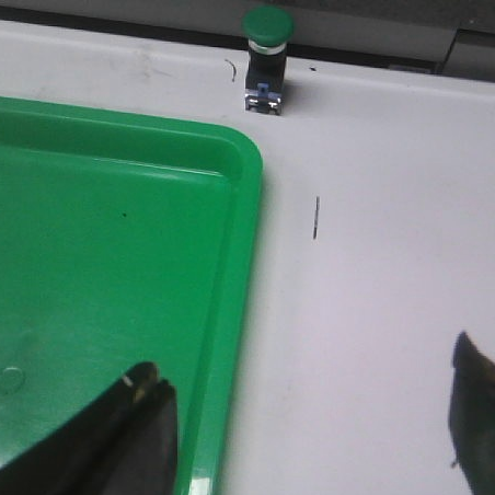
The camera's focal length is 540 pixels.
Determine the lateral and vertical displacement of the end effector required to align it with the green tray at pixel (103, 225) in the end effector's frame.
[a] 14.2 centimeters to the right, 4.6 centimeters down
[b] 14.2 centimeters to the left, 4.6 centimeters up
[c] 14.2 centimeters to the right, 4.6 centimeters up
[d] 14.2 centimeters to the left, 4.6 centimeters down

[d]

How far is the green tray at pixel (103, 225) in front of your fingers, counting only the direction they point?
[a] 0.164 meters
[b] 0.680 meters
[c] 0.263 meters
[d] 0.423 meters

[c]

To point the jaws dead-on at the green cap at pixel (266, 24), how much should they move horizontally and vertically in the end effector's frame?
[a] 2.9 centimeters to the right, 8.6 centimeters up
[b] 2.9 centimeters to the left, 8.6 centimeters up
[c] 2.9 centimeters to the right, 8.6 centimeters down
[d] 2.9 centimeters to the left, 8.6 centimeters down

[b]

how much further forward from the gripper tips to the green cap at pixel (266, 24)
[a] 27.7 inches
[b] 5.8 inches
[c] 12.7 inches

[c]

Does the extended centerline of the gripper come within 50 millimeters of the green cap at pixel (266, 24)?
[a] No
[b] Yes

[a]

